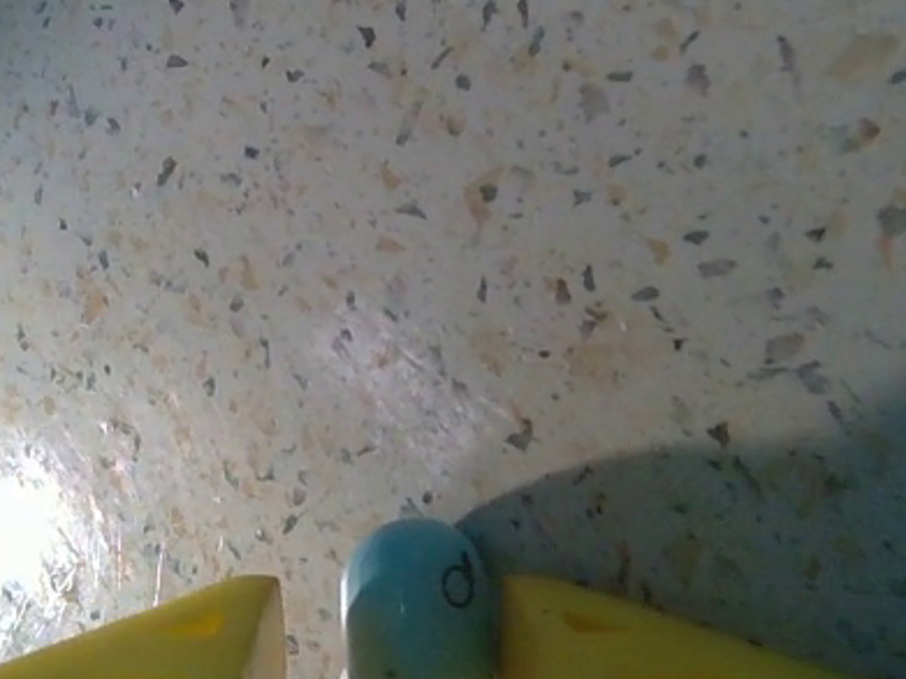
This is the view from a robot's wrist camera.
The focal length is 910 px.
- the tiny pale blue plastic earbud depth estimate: 9.2 cm
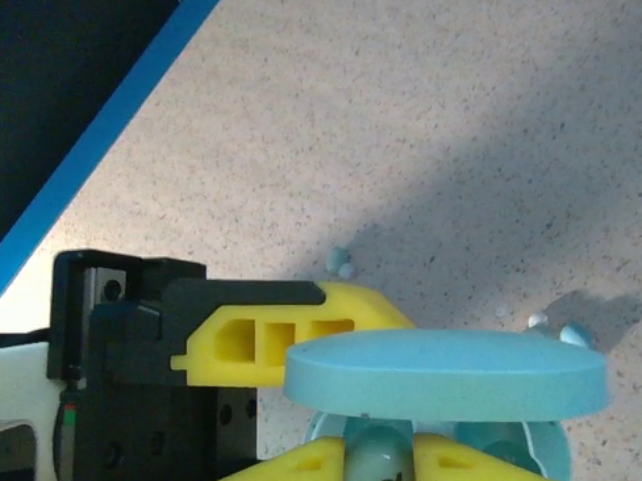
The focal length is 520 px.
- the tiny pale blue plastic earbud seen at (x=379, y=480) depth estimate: 8.4 cm
